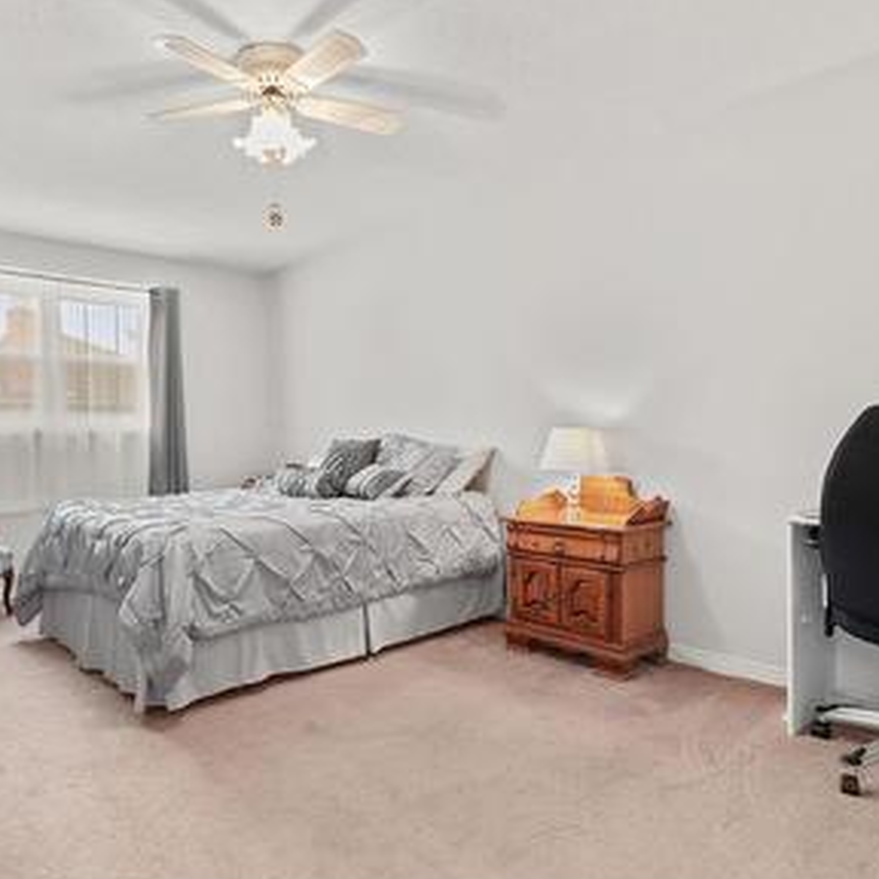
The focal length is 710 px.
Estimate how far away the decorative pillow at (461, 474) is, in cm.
427.9
